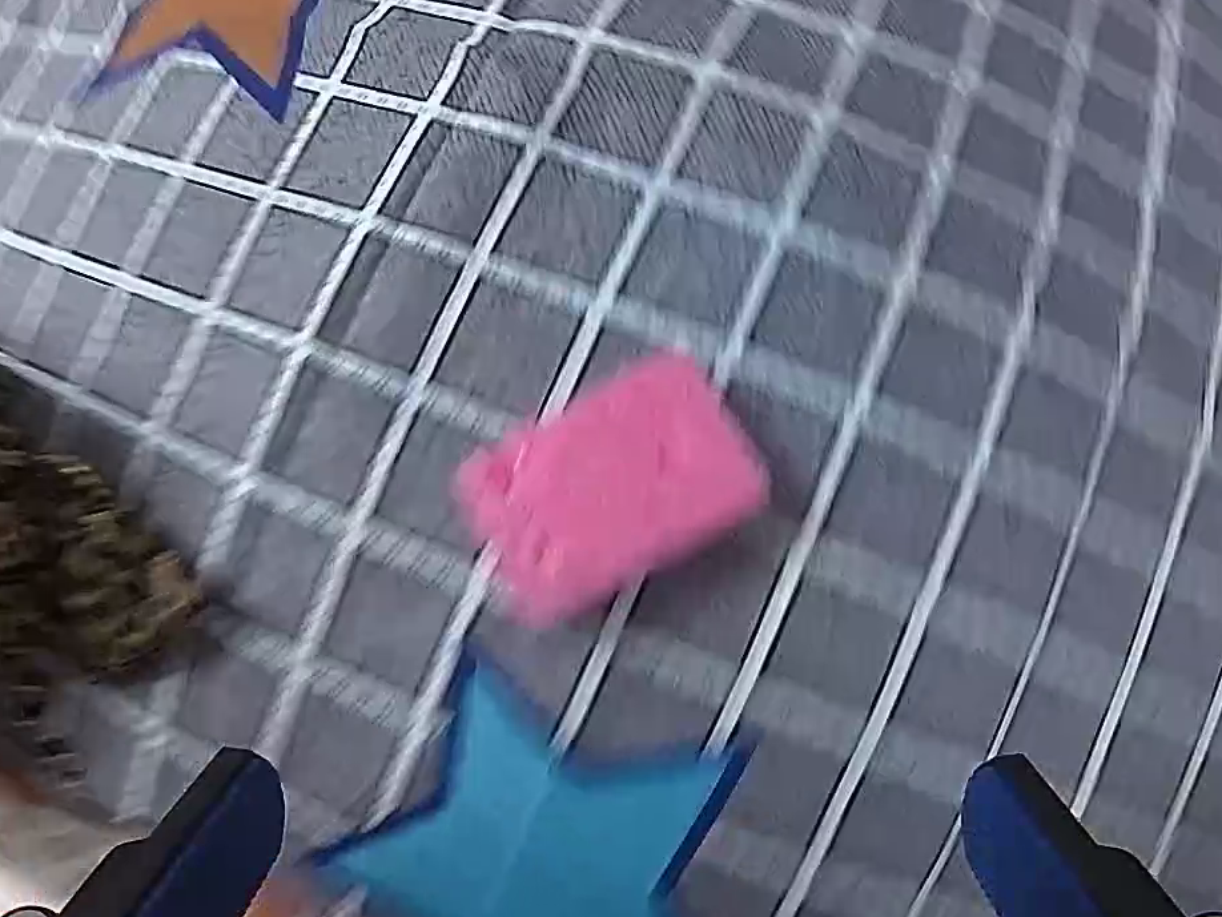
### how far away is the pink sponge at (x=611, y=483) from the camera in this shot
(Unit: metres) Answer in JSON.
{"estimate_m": 0.201}

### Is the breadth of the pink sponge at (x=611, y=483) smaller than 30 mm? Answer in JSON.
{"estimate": false}

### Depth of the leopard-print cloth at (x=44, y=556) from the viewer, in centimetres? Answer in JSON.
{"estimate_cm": 19.2}

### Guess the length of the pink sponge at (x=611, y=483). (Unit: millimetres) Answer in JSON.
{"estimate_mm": 70}

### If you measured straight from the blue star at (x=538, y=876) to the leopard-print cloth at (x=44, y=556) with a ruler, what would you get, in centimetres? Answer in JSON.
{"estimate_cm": 16.8}

